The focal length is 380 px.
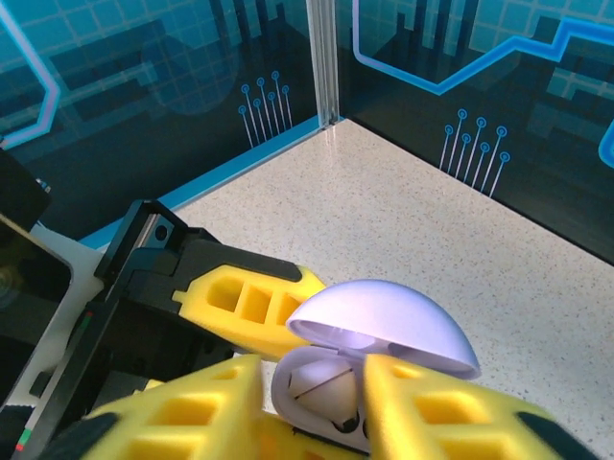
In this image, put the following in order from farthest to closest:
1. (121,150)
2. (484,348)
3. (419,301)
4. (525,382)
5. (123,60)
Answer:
(121,150) > (123,60) > (484,348) > (525,382) > (419,301)

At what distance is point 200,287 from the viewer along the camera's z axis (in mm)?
115

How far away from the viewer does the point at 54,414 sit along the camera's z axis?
0.107 m

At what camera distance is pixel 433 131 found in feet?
2.290

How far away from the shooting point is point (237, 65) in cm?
71.9

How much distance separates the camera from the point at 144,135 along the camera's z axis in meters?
0.684

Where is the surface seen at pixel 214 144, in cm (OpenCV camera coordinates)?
(-19.7, -18.8, 78.6)

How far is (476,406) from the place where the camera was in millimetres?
65

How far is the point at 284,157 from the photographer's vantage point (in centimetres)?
80.2

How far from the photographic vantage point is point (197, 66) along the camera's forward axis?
674 mm

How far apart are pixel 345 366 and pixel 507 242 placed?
1.932 ft

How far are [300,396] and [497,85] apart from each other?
0.600 m

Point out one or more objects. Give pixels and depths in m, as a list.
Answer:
- lid [384, 321]: 0.085 m
- lilac case [403, 321]: 0.085 m

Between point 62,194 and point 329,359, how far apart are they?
0.713m

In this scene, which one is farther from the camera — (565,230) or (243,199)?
(243,199)

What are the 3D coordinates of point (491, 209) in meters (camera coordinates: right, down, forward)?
(0.317, -0.042, 0.646)

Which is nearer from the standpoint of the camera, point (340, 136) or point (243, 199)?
point (243, 199)

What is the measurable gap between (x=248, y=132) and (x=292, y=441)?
30.91 inches
